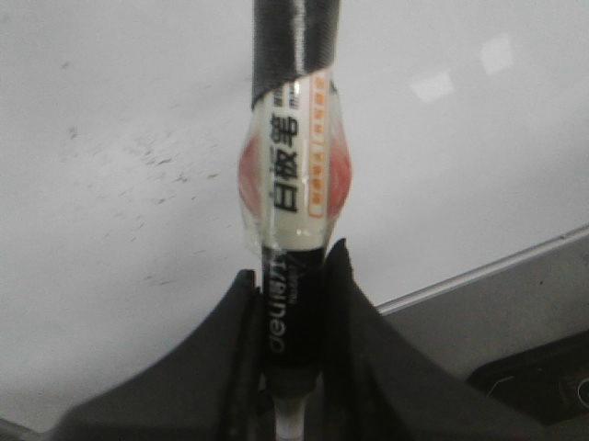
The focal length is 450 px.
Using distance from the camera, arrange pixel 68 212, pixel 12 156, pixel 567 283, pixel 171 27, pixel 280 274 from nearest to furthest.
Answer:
pixel 280 274 → pixel 171 27 → pixel 12 156 → pixel 68 212 → pixel 567 283

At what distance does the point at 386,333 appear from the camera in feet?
0.285

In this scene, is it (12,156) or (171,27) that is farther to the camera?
(12,156)

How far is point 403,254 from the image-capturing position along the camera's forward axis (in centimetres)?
37.6

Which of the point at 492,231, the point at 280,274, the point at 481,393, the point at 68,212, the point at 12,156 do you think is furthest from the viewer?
the point at 492,231

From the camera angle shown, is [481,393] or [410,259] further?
[410,259]

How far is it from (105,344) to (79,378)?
61mm

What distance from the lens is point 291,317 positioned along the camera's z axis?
107 millimetres

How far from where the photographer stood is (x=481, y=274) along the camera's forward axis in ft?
1.339

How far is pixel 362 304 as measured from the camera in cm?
9.7

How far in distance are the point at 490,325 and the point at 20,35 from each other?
107.5cm

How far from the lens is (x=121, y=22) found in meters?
0.215

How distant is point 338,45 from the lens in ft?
0.800

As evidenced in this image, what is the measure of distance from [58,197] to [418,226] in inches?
9.99

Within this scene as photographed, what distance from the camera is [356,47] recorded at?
0.246 metres

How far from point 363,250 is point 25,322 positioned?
10.57 inches

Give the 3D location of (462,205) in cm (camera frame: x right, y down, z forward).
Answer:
(12.7, 0.4, 34.5)

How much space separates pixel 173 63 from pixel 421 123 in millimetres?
154

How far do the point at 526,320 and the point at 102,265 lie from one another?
986 millimetres

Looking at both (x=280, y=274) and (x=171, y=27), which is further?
(x=171, y=27)

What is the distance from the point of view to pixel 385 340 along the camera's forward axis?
0.084 metres

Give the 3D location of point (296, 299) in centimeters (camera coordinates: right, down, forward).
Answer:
(0.0, 2.3, 10.5)

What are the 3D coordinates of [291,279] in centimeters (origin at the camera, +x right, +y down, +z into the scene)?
(-0.1, 1.8, 10.4)
